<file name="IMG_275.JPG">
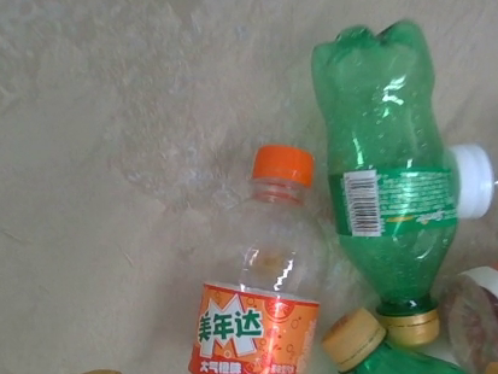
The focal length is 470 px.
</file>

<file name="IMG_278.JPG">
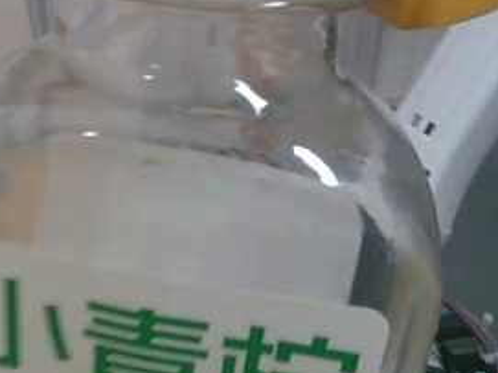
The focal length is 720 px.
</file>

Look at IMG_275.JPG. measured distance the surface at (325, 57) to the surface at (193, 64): 9.0 cm.
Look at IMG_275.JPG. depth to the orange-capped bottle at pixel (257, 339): 20.1 cm.
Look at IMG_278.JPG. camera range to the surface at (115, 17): 7.0 cm.
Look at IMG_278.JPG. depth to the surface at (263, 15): 7.0 cm.
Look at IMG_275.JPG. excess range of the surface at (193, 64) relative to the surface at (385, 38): 6.3 cm.
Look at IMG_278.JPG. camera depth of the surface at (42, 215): 7.0 cm.
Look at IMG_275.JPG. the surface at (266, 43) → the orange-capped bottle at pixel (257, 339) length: 17.6 cm.
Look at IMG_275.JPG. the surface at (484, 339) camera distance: 20.5 cm.
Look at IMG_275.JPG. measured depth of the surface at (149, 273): 26.7 cm.
